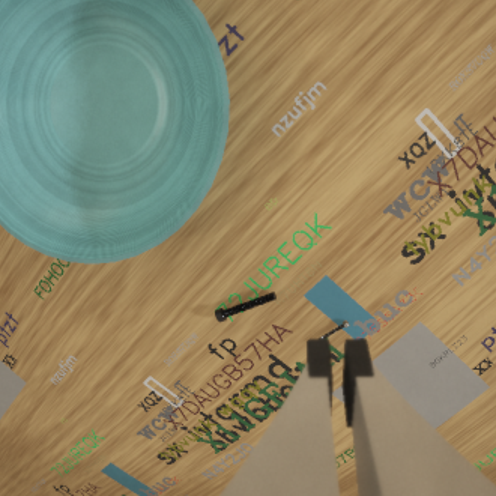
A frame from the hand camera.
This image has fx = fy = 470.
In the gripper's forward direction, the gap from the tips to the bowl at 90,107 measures 16.6 cm.
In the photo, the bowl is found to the left of the gripper.
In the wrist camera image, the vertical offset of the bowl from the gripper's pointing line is 6.0 cm up.
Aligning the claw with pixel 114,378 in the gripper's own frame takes 15.6 cm to the left and 14.8 cm down.
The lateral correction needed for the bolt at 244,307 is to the left.
